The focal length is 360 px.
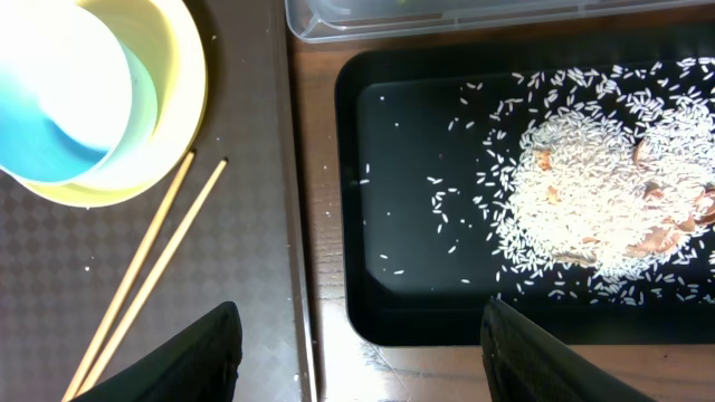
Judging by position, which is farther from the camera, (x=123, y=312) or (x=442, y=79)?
(x=123, y=312)

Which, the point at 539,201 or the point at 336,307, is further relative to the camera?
the point at 336,307

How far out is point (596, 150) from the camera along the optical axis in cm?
24.7

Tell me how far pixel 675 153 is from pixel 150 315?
1.317 feet

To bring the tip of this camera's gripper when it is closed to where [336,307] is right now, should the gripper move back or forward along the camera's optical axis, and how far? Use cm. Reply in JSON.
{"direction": "forward", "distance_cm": 17.9}

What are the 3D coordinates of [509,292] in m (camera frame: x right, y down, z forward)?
(0.112, 0.067, 0.259)

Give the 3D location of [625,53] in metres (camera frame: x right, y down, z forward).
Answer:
(0.182, -0.098, 0.241)

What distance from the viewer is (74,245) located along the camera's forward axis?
291 mm

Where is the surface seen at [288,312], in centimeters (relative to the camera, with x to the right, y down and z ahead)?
(-5.0, 8.6, 27.5)

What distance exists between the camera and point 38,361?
298 millimetres

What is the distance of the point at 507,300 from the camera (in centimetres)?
25.9

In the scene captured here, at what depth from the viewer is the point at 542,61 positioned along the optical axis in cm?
24.9

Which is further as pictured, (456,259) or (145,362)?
(456,259)

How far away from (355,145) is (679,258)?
0.775 ft

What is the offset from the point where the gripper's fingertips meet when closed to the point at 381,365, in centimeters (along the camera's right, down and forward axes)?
(2.1, 9.0, 17.7)

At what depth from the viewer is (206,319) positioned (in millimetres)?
83

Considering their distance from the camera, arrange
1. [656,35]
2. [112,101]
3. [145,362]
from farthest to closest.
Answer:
[112,101]
[656,35]
[145,362]

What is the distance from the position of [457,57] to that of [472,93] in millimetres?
27

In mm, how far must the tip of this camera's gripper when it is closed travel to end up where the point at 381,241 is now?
173

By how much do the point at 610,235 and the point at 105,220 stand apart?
0.378 metres

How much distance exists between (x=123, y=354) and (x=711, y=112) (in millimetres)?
466

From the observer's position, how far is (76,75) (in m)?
0.285

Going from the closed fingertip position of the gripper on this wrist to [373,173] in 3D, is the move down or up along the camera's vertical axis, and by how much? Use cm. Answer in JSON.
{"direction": "up", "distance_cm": 5.4}

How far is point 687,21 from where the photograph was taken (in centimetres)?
22.7

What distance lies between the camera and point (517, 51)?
247 millimetres

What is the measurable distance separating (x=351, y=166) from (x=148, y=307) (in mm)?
197

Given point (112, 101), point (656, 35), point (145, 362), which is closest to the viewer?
point (145, 362)
